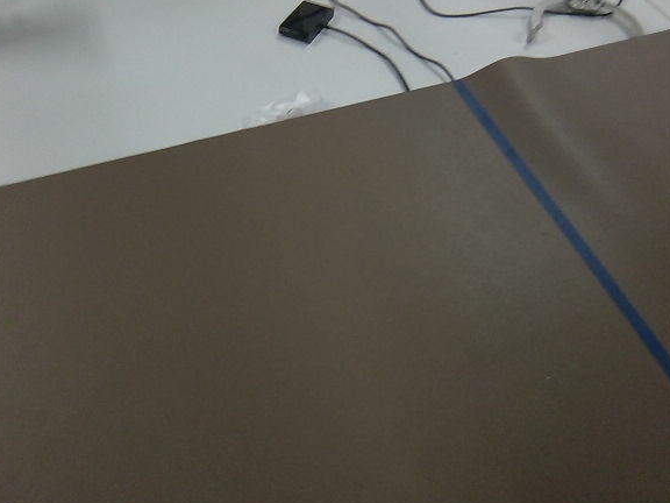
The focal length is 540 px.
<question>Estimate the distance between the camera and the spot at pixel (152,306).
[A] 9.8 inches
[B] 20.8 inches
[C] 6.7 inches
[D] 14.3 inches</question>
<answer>[D] 14.3 inches</answer>
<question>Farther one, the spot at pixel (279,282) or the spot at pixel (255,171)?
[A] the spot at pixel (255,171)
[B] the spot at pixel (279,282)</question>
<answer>[A] the spot at pixel (255,171)</answer>
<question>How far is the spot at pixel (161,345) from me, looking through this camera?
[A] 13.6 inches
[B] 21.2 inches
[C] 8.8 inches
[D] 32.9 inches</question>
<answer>[A] 13.6 inches</answer>
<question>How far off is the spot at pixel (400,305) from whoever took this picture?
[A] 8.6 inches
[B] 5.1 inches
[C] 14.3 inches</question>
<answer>[C] 14.3 inches</answer>
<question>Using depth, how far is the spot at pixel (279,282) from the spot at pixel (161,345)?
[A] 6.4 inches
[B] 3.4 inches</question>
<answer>[B] 3.4 inches</answer>
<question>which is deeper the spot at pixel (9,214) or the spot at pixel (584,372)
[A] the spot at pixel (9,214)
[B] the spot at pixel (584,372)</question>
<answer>[A] the spot at pixel (9,214)</answer>
